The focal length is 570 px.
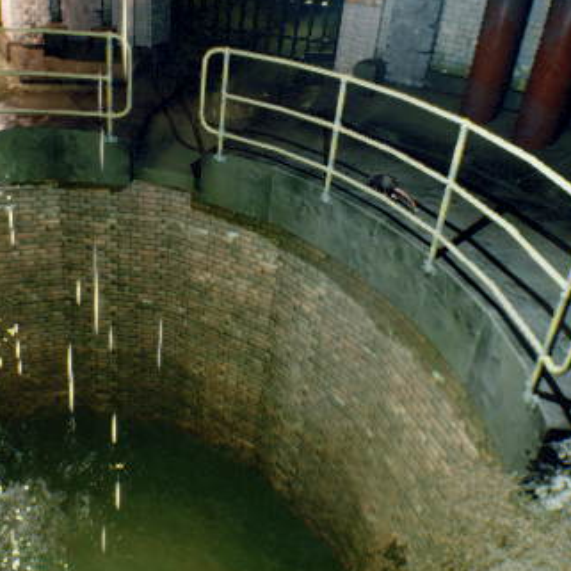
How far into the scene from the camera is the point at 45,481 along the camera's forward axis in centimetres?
1024

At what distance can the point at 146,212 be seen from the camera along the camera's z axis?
7538mm

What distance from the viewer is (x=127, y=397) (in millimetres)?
9405

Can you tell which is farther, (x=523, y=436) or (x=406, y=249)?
(x=406, y=249)

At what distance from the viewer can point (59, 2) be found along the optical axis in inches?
337

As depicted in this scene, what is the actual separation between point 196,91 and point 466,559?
7.32 meters

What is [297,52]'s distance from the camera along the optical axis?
1294 centimetres

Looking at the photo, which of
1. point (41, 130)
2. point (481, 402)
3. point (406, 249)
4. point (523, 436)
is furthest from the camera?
point (41, 130)

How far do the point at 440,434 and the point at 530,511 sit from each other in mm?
1245

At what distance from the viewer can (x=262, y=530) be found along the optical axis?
31.8ft

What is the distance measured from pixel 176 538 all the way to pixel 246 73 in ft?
28.5

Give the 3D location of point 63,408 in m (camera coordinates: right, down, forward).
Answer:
(-3.68, 1.94, 9.49)

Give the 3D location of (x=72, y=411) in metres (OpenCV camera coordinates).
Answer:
(-3.57, 2.01, 9.59)

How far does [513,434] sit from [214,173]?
4109mm

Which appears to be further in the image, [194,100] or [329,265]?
[194,100]

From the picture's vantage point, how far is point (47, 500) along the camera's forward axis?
10518 millimetres

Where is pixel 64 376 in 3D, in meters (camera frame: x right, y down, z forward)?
(-3.55, 1.39, 9.14)

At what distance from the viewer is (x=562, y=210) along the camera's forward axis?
6.16 metres

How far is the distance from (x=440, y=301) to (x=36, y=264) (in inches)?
220

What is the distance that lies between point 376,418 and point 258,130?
12.5 ft

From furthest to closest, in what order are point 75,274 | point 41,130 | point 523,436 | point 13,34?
point 13,34, point 75,274, point 41,130, point 523,436

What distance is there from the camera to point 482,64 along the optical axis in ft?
23.5
